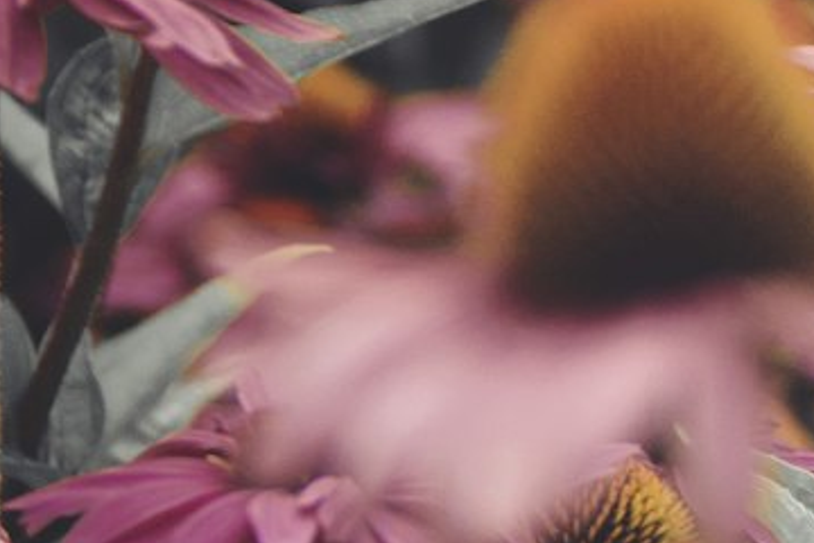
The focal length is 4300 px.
Query: What's the minimum gripper opening that fits around the coneflower center cone located at (656,141)? (in centimeters)
Result: 3.8
Query: Which is at less depth: the flower stem located at (143,66) or the coneflower center cone located at (656,141)?
Result: coneflower center cone
